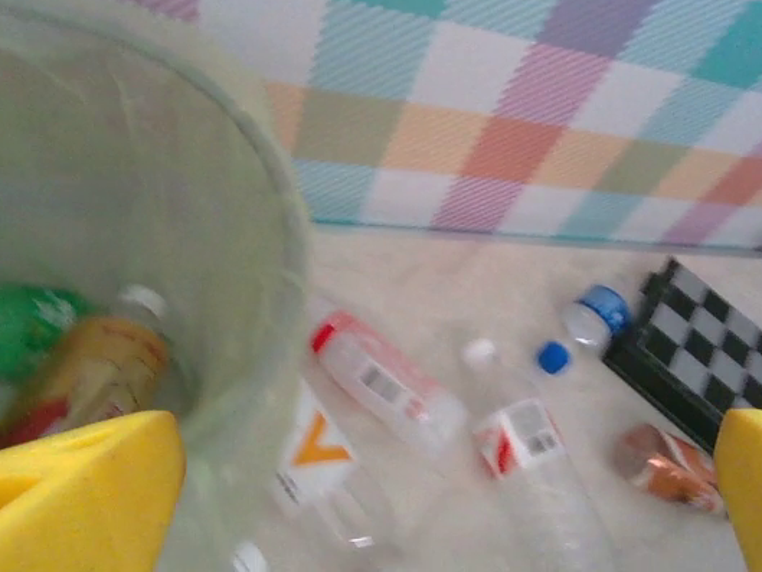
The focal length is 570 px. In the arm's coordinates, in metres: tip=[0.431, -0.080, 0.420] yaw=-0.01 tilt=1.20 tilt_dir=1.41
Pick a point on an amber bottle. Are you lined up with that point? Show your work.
Amber bottle: pixel (91, 363)
Spot straight below the gripper: below the image
Offset right in the image ~ -0.120 m
Offset up in the image ~ 0.123 m
Image right, in the arm's axes = (cos(yaw), sin(yaw)) = (cos(-0.01), sin(-0.01)) = (1.000, -0.010)
Image up, in the arm's axes = (-sin(yaw), cos(yaw)) = (0.010, 1.000)
Move = offset right * image right + offset up * image up = -0.120 * (1.000, -0.010) + 0.123 * (0.010, 1.000) = (-0.119, 0.124) m
New position = tip + move = (0.431, -0.080) + (-0.119, 0.124) = (0.312, 0.044) m
Length of the move = sqrt((-0.119)**2 + 0.124**2) = 0.172 m
Lined up (within 0.02 m)? 0.172 >= 0.02, so no
